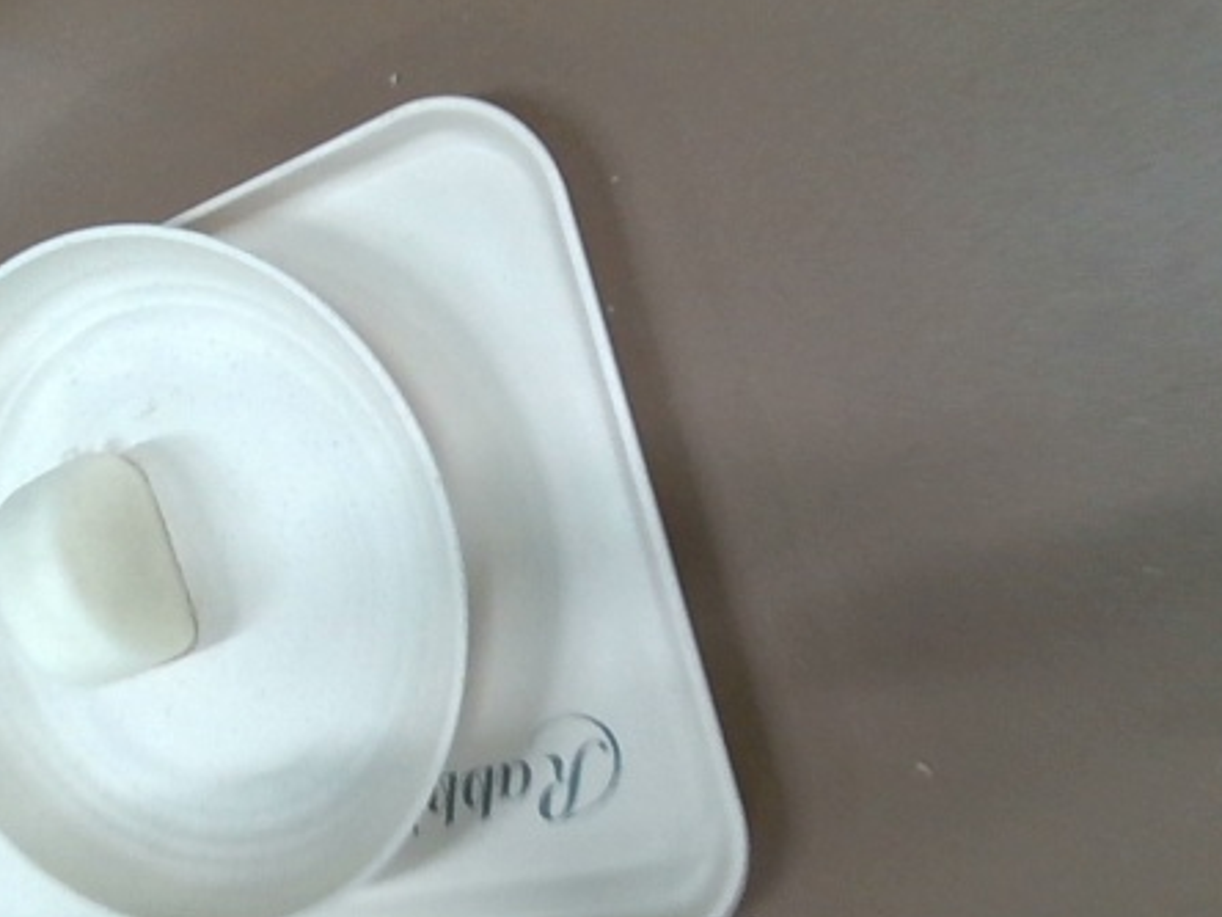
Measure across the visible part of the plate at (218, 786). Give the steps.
Physical size ≈ 19.7 cm
Edge pixels: (61, 239), (286, 913)
Apparent size = √((286 - 61)² + (913 - 239)²) = 711 px
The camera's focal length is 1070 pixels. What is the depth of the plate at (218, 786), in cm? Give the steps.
Distance from the camera = focal length · physical size / apparent size = 1070 · 19.7 / 711 = 29.6 cm
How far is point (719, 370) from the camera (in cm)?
25.1
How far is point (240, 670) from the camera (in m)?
0.31
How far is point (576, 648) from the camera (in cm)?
27.2
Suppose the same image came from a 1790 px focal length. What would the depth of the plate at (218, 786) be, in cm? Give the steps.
Distance from the camera = focal length · physical size / apparent size = 1790 · 19.7 / 711 = 49.6 cm
